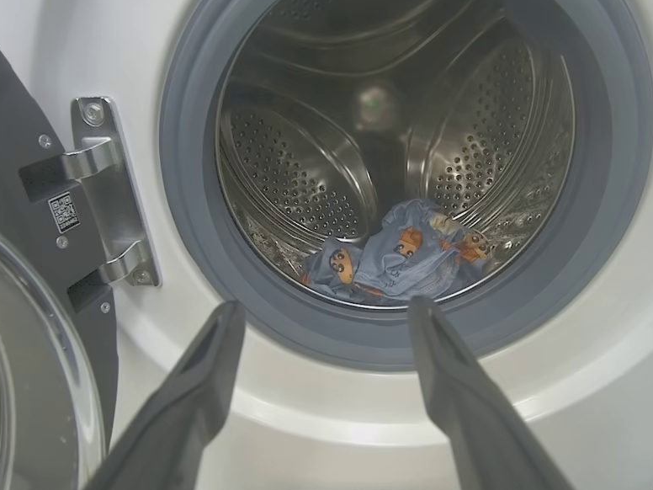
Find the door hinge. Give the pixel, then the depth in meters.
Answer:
106,186, 0.265 metres
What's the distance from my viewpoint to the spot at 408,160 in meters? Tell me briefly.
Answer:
The z-distance from the camera to the spot at 408,160 is 0.618 metres.
